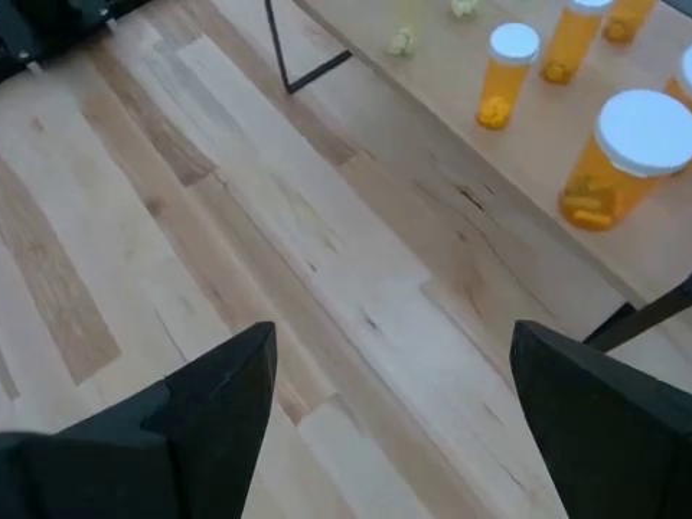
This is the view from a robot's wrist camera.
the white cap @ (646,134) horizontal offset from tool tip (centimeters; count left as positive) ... -12.4
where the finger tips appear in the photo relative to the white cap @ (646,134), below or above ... below
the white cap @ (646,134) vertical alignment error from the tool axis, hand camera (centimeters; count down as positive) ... -3.5
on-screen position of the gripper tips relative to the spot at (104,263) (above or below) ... below
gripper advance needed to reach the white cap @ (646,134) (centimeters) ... 12.4
